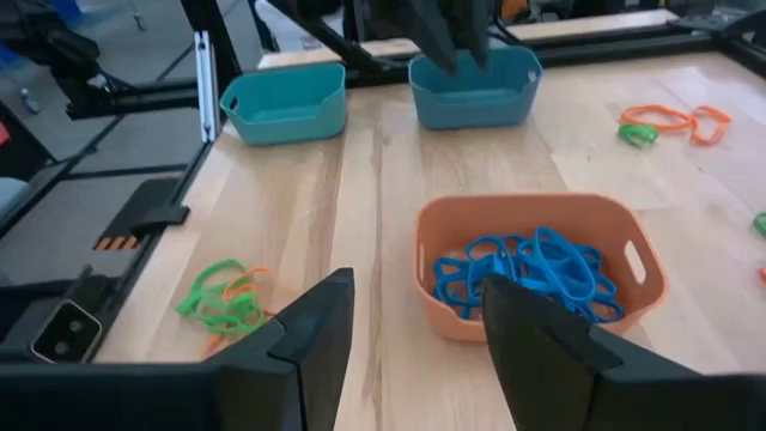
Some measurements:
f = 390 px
- Horizontally, relative to the orange basket at (x=589, y=217), is the blue basket at (x=283, y=103) left or right in the picture?
- left
- Moving the blue basket at (x=283, y=103) so it sits at the orange basket at (x=589, y=217): farther from the camera, or closer to the camera?
- closer
- Regarding the picture, is the orange basket at (x=589, y=217) down or up from the blue basket at (x=283, y=103)?
- down
- Is the blue basket at (x=283, y=103) too wide to fit in the gripper, which opens to 0.1m? True or false?
- true
